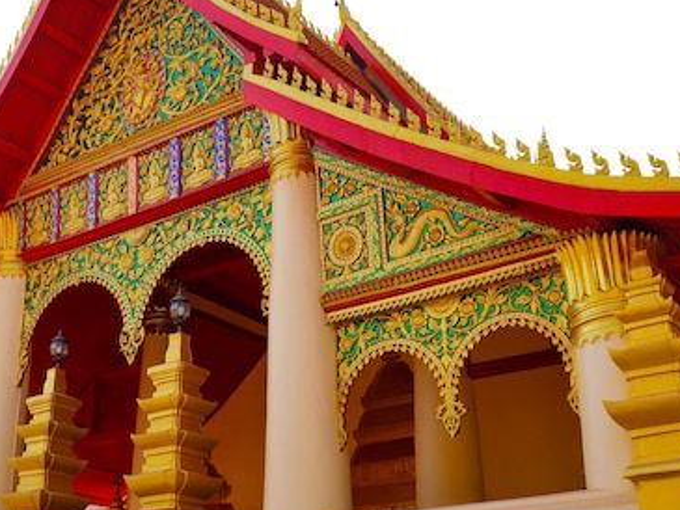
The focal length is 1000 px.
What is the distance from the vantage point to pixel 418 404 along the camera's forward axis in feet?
27.8

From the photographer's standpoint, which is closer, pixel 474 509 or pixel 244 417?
pixel 474 509

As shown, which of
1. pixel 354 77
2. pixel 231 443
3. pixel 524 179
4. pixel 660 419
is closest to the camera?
pixel 660 419

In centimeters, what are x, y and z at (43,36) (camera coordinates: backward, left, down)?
(-922, 278, -206)

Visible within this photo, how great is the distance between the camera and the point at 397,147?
6.50 m

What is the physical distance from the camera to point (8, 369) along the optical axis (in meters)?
8.84

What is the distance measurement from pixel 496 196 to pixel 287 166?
1794 millimetres

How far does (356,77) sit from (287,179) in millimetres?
2380

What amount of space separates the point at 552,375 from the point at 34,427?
4841mm

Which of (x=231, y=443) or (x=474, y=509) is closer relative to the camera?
(x=474, y=509)

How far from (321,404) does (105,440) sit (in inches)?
224

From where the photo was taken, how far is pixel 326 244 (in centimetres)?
715

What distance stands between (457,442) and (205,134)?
3.24 meters

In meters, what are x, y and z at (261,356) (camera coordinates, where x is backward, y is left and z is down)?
(-11.46, 0.89, 1.16)

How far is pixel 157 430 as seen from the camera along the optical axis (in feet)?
22.9

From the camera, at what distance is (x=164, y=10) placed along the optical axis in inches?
358

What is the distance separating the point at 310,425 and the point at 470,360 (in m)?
3.71

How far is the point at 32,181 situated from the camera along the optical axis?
950 centimetres

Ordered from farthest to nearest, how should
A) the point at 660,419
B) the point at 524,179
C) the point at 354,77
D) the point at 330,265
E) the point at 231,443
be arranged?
the point at 231,443, the point at 354,77, the point at 330,265, the point at 524,179, the point at 660,419

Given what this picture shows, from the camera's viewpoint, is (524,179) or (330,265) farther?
(330,265)

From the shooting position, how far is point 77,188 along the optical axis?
9.15m

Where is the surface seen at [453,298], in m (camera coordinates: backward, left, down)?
(-6.42, -0.71, 0.27)

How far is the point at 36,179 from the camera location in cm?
948
